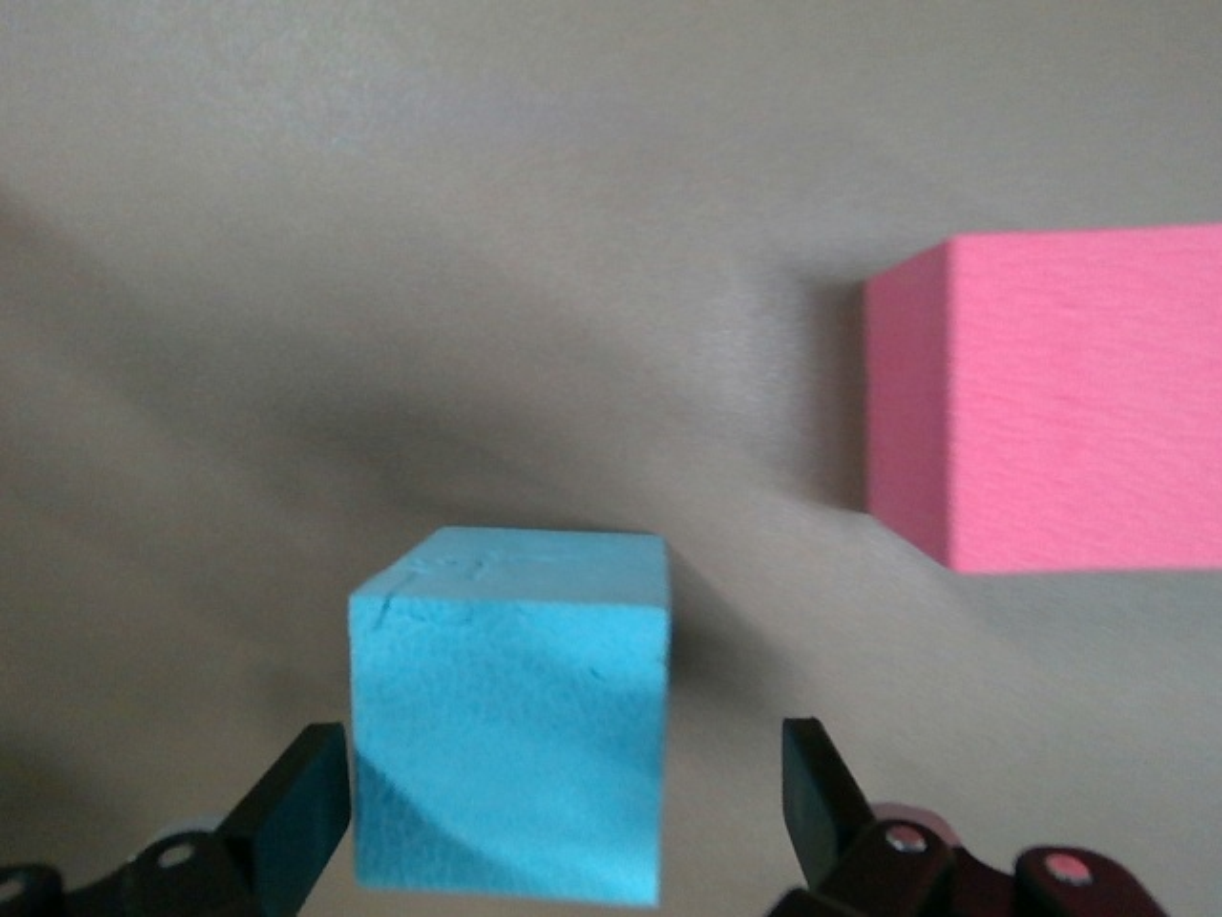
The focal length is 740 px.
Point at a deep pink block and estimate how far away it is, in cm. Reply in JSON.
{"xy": [1045, 363], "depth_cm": 12.6}
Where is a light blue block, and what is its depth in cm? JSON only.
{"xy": [510, 644], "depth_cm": 12.6}
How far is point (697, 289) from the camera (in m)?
0.182
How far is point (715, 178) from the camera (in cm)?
17.9
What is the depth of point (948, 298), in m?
0.130
